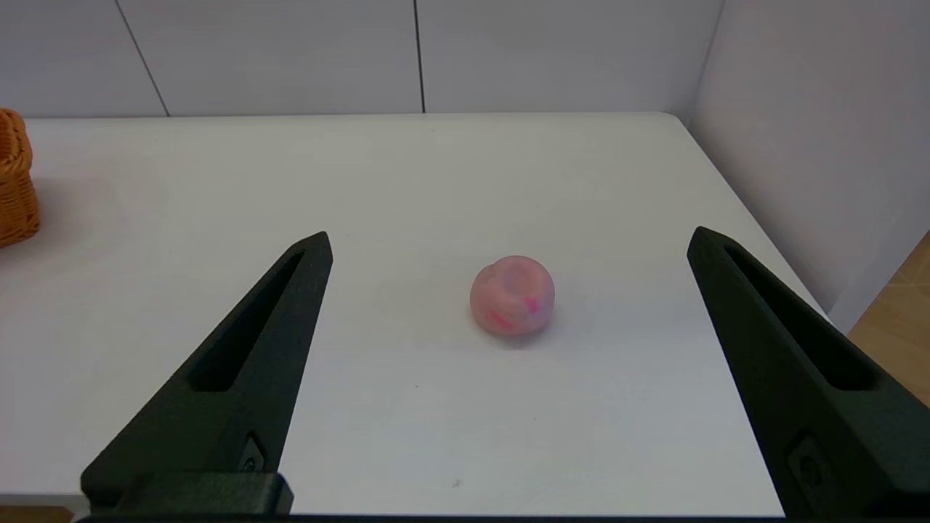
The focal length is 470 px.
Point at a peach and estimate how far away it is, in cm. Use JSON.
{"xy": [511, 294], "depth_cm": 33.9}
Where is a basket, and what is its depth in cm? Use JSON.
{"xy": [14, 182], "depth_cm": 46.0}
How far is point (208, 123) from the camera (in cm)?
72.2
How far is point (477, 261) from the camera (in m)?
0.442
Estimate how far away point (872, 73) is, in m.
0.381
